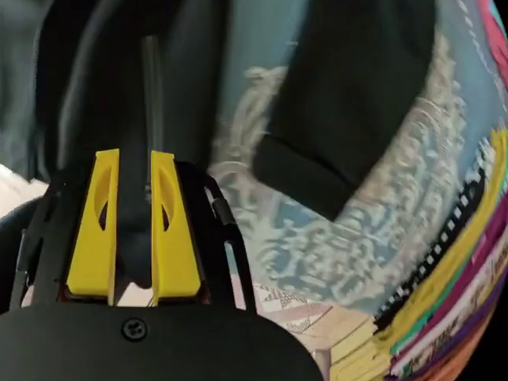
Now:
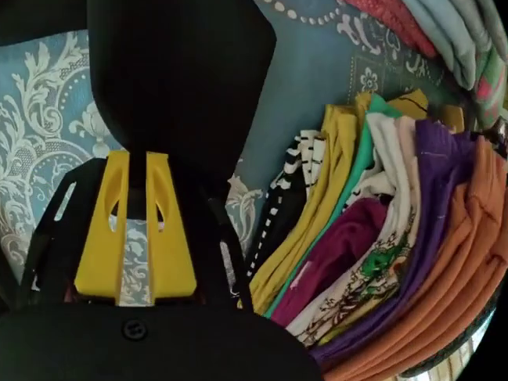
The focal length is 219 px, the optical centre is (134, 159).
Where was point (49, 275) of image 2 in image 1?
on the gripper
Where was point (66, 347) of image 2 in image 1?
on the gripper
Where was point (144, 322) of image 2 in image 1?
on the gripper
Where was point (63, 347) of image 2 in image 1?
on the gripper
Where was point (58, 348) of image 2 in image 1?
on the gripper
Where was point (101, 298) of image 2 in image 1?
on the gripper
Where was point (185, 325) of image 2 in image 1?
on the gripper
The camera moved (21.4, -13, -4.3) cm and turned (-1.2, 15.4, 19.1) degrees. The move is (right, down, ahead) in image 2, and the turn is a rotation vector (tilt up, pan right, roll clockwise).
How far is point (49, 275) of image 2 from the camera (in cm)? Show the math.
Match in image 1: it moves with the camera, so can't triangulate
Depth by eye ≈ 6.1 cm
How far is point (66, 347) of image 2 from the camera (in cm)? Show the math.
Match in image 1: it moves with the camera, so can't triangulate
Depth by eye ≈ 3.9 cm
